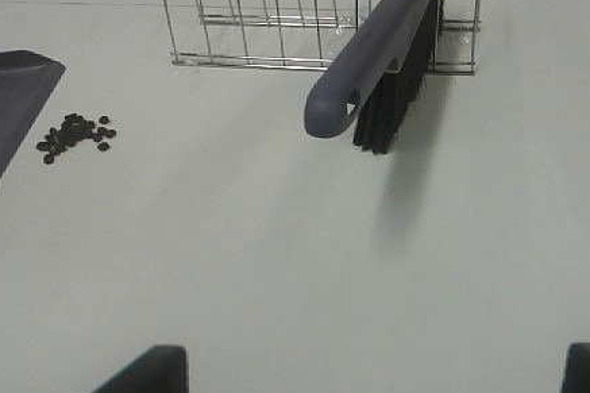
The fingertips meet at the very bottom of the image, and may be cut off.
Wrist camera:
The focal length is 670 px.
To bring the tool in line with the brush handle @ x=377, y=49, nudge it right.
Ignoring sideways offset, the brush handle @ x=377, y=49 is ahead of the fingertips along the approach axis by 367 millimeters.
